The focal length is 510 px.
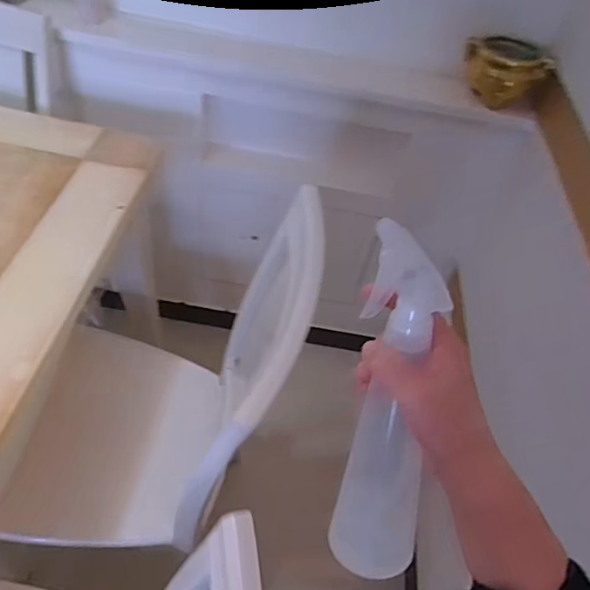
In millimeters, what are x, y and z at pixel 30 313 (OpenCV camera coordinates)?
(-382, 27, 740)

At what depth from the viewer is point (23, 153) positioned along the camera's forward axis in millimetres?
1012

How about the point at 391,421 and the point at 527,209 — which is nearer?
the point at 391,421

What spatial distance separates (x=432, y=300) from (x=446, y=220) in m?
1.191

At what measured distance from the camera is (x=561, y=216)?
3.765 ft

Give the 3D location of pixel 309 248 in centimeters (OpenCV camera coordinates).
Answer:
(1.9, -6.3, 69.1)

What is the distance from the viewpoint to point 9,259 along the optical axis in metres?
0.808

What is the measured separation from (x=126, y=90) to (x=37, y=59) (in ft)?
0.631

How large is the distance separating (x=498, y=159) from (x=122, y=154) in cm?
91.4

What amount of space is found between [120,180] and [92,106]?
0.352 meters

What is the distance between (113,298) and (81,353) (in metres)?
0.400

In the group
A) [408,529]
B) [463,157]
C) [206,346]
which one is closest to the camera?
[408,529]

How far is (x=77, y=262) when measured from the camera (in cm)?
81.5

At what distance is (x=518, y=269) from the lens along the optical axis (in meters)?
1.294

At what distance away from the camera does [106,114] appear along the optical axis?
1222 millimetres

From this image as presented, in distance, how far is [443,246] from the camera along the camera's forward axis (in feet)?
4.903

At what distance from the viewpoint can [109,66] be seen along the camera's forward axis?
1.179m

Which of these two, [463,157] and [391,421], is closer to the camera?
[391,421]

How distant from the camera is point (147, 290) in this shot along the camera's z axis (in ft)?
4.644

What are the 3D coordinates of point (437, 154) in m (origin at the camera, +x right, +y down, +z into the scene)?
(0.394, -0.387, 1.410)

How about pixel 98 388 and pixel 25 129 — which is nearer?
pixel 98 388

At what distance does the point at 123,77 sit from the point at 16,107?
0.887 ft

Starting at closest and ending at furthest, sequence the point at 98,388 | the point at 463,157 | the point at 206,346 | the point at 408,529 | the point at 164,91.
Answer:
1. the point at 408,529
2. the point at 98,388
3. the point at 164,91
4. the point at 463,157
5. the point at 206,346
